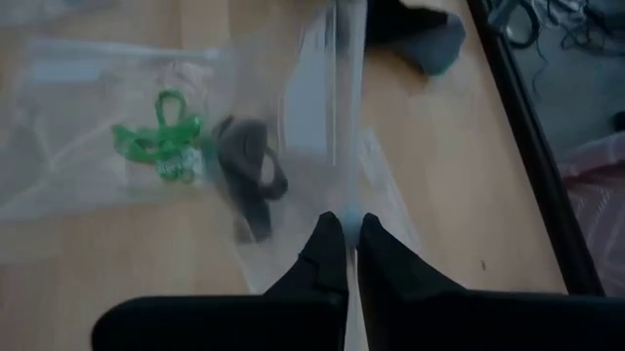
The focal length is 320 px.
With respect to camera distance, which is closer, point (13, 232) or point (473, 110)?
point (13, 232)

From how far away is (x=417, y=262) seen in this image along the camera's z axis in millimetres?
71

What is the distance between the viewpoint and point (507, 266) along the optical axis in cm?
30.4

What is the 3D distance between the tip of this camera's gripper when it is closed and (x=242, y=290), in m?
0.16

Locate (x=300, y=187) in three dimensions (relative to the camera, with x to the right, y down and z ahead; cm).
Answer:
(-1.2, 0.9, 25.3)

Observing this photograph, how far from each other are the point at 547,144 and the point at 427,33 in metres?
0.18

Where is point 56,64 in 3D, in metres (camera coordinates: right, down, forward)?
(-0.207, -0.090, 0.251)

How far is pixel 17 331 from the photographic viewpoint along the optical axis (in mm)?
198

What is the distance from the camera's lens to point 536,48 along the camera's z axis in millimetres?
1552

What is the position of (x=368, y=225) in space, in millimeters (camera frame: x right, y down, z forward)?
(16, 15, 95)

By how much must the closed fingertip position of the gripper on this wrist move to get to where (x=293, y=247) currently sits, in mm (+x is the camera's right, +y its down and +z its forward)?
(-27, 36, 135)

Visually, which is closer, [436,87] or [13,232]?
[13,232]

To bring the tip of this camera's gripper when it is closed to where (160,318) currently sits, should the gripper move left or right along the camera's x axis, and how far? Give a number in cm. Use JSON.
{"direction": "left", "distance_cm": 2.8}

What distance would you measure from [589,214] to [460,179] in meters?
0.77

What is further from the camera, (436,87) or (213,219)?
(436,87)

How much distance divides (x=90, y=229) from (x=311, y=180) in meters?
0.16

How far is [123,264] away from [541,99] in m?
1.76

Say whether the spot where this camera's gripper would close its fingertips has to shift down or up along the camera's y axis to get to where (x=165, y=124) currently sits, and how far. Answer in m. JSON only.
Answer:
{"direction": "up", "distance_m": 0.061}

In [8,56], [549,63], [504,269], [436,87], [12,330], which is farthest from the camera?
[549,63]

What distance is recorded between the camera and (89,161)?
236mm

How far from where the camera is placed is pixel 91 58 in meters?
0.26

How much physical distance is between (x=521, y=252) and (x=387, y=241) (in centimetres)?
30.2

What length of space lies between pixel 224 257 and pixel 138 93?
0.15m

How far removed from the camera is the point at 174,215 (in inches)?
9.48

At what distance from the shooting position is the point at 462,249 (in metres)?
0.30

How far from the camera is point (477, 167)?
1.079ft

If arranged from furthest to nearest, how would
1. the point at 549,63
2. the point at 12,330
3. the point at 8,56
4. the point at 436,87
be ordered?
the point at 549,63
the point at 436,87
the point at 8,56
the point at 12,330
